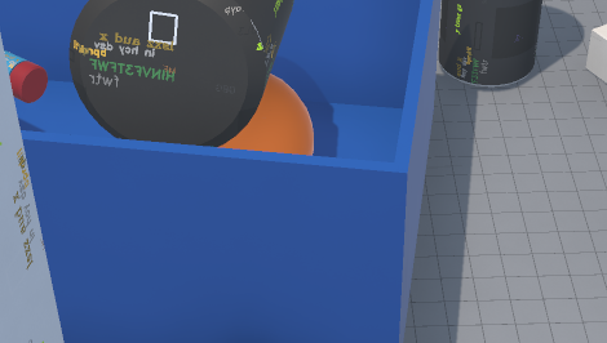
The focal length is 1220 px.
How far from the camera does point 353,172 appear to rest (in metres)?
0.433

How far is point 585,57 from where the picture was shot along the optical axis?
0.693 meters

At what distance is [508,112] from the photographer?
2.147 feet

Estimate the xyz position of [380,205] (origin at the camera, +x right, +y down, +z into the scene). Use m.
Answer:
(0.028, 0.012, 0.441)

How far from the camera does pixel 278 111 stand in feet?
1.807

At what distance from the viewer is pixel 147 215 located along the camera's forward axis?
46.2 cm

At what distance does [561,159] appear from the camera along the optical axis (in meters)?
0.623

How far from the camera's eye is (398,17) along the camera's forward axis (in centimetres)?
61.8

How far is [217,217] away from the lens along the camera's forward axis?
17.99 inches

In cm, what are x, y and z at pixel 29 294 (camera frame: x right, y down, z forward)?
(-9.1, 4.1, 40.3)

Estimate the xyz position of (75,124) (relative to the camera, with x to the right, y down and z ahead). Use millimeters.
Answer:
(-121, -25, 648)

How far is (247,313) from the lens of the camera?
0.488 metres
